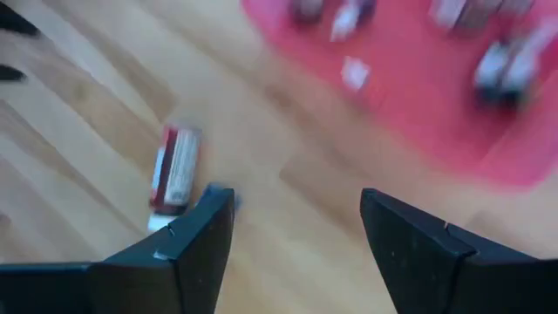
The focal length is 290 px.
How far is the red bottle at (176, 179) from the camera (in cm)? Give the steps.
Real span ≈ 3.4 cm
Endpoints: (154, 175), (191, 183)
Apparent span = √((191 − 154)² + (183 − 175)²) = 38 px
Distance from the camera = focal length × real span / apparent span = 290 × 3.4 / 38 = 25.9 cm
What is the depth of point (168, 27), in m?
0.309
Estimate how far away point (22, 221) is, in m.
0.308
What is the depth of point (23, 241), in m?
0.305
